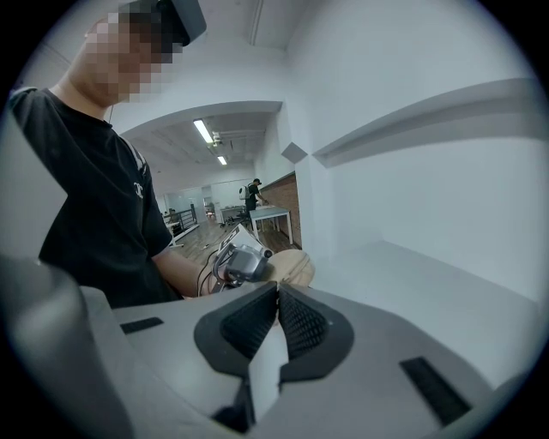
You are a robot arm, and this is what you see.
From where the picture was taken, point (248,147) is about 4.3 m away.
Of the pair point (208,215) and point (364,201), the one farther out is point (208,215).
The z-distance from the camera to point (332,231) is 1.3 m.
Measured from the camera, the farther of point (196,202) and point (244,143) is point (196,202).
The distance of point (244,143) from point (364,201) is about 4.2 m.
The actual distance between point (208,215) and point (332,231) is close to 5.1 m.
